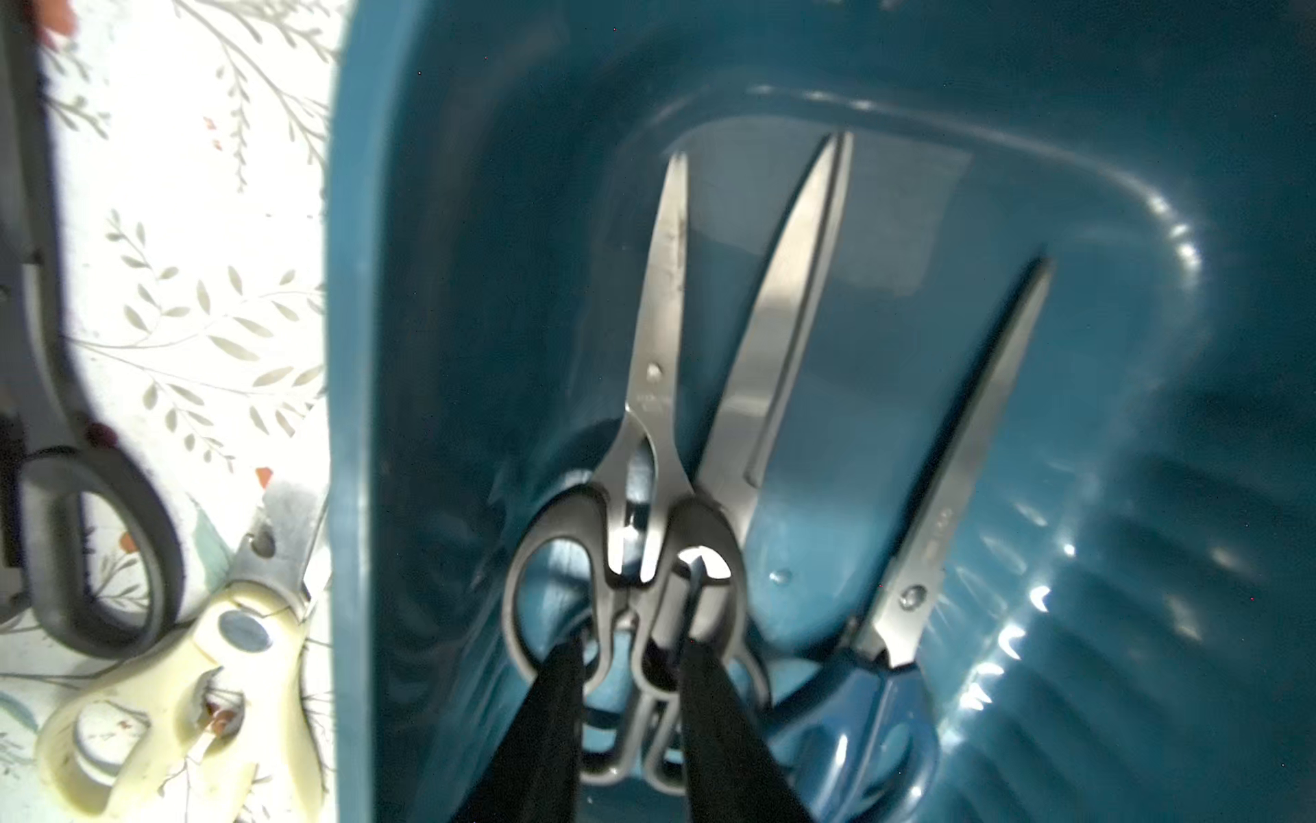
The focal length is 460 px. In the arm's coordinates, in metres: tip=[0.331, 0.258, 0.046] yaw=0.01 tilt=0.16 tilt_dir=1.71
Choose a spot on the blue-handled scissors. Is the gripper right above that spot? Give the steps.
Blue-handled scissors: at (866, 695)
Spot straight below the gripper: (641, 646)
Gap right in the image ≈ 0.065 m
Gap up in the image ≈ -0.038 m
Image right, in the arm's axes = (cos(yaw), sin(yaw)) = (cos(0.01), sin(0.01)) = (1.000, 0.010)
Image up, in the arm's axes = (-sin(yaw), cos(yaw)) = (-0.010, 1.000)
Move = gap right * image right + gap up * image up = 0.065 * (1.000, 0.010) + (-0.038) * (-0.010, 1.000) = (0.065, -0.037) m
New position = tip + move = (0.331, 0.258) + (0.065, -0.037) = (0.396, 0.221) m
Length of the move = sqrt(0.065^2 + (-0.037)^2) = 0.075 m
Lined up (within 0.02 m)? 0.075 >= 0.02, so no
